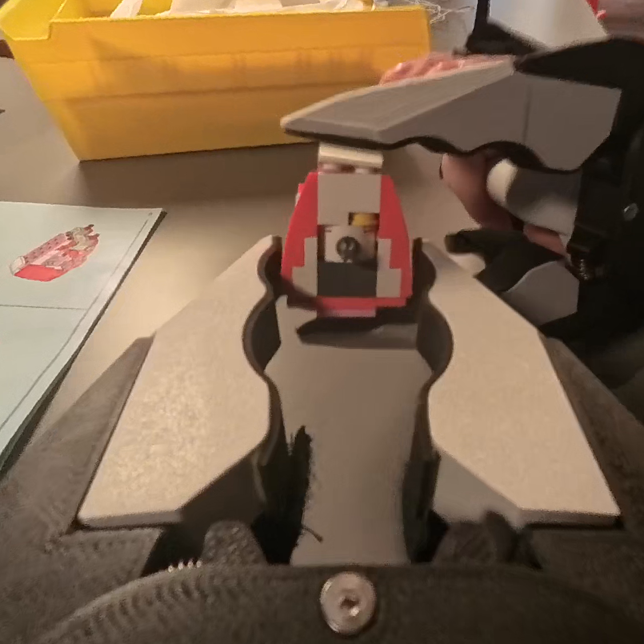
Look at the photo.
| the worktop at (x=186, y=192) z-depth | 33.7 cm |
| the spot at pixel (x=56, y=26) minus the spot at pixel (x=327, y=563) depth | 11.5 cm |
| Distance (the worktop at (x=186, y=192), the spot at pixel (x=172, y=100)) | 6.9 cm |
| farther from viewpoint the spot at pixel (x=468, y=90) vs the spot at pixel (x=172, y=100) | the spot at pixel (x=172, y=100) |
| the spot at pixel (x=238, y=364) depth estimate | 8.9 cm |
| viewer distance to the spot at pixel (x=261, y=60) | 31.9 cm |
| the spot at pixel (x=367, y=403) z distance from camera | 21.3 cm |
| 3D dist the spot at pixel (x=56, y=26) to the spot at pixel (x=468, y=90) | 29.1 cm |
